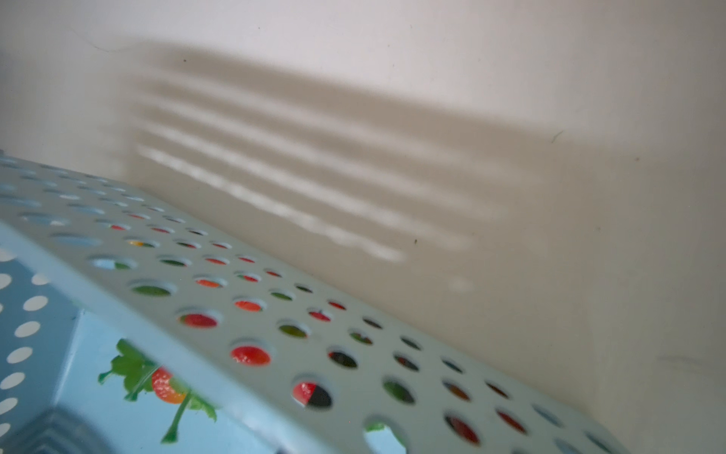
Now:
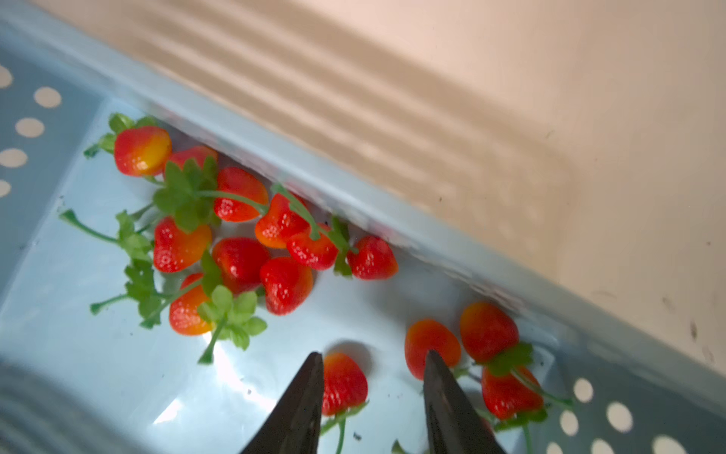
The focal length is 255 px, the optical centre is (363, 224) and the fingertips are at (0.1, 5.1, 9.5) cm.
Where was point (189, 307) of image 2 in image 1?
[164, 378]
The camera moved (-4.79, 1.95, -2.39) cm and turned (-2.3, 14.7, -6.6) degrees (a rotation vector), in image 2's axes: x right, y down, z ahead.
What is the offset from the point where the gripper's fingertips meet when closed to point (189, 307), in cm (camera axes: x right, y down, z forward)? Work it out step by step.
Match in image 1: (164, 378)
Lens distortion: small
Corrected for the turn = (164, 378) rotated by (2.3, -14.7, 6.6) degrees = (13, 374)
Parallax in x = 13 - 189 = -176 px
Pixels from centre = 13 - 363 = -350 px
Depth = (focal length * move right - pixels from centre * move ahead) / parallax = (255 * (-4.79) - (-350) * (-2.39)) / (-176) = (-1221.45 - 836.5) / (-176) = -2057.95 / (-176) = 11.7 cm
Right of the camera ≈ -8.1 cm
Down from the camera ≈ 3.5 cm
Offset = (right, down, depth) - fingertips = (-8.1, 3.5, 11.7) - (0.1, 5.1, 9.5) = (-8.2, -1.6, 2.2) cm
Would the fingertips close on that exact spot? no
